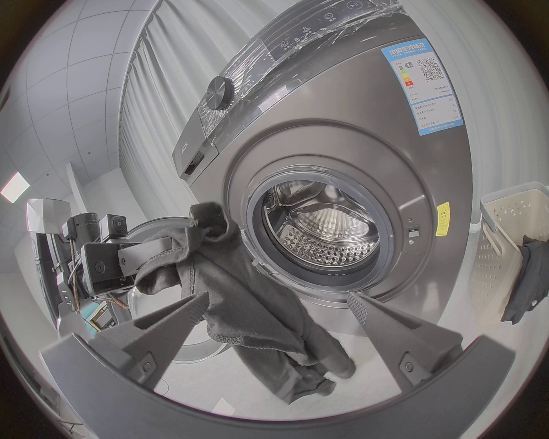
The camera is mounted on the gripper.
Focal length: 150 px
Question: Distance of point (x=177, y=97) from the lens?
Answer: 80.4 centimeters

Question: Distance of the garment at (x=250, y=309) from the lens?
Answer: 10.7 centimeters

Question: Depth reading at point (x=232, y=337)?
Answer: 8.9 centimeters

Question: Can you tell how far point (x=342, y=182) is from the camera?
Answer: 20.2 centimeters

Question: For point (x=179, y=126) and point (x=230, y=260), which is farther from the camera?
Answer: point (x=179, y=126)

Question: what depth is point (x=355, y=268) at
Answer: 34.8 centimeters

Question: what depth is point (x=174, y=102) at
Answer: 84.2 centimeters

